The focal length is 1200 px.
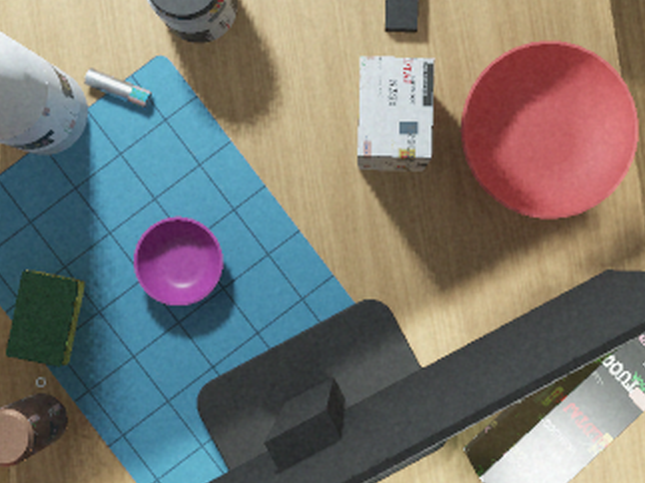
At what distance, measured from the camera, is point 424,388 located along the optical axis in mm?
979

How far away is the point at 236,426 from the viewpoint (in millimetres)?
1210

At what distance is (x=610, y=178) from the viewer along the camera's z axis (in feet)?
3.877

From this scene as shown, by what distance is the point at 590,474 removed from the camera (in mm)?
1210

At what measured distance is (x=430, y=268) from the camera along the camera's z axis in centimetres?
121.9

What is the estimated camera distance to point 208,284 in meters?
1.205

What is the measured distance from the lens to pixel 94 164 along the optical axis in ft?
4.030
